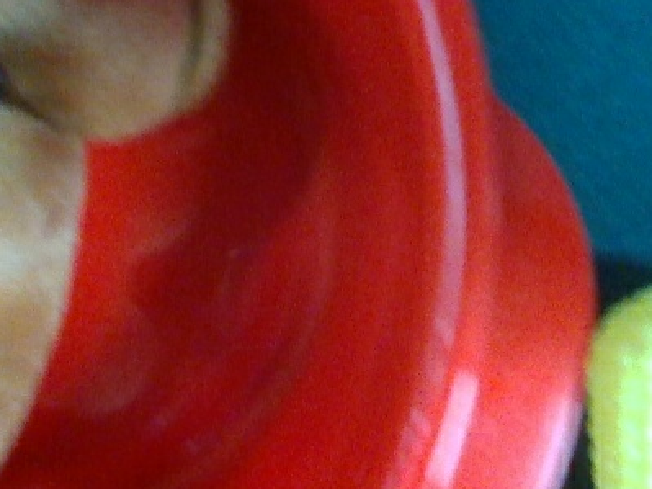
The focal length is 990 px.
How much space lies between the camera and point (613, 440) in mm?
184

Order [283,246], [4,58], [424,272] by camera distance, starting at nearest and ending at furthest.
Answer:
1. [424,272]
2. [4,58]
3. [283,246]

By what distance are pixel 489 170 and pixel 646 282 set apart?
0.11 m

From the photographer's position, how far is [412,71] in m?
0.11

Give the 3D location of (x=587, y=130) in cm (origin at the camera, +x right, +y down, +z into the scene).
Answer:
(5.4, -2.4, 20.4)

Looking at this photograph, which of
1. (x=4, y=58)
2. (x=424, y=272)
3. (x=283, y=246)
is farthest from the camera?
(x=283, y=246)

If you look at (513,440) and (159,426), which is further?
(159,426)

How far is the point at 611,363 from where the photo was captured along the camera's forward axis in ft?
0.60

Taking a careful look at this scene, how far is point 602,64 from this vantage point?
0.667ft

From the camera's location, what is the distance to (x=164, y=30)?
0.17 m

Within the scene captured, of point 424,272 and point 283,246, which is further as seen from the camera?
point 283,246

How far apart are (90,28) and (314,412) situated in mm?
79

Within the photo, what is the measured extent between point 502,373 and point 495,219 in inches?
0.71

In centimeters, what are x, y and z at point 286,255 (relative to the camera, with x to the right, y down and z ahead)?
(-0.8, 0.2, 20.3)

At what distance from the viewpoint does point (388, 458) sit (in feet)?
0.36

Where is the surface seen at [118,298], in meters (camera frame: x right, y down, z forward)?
(-0.043, 0.011, 0.207)

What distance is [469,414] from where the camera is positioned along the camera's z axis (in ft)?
0.36

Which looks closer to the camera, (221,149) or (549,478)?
(549,478)

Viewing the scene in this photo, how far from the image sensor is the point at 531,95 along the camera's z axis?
0.20 meters

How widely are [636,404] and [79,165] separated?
106mm

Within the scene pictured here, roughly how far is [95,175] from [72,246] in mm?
26

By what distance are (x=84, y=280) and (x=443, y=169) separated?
119 mm

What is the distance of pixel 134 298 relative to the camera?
0.677ft
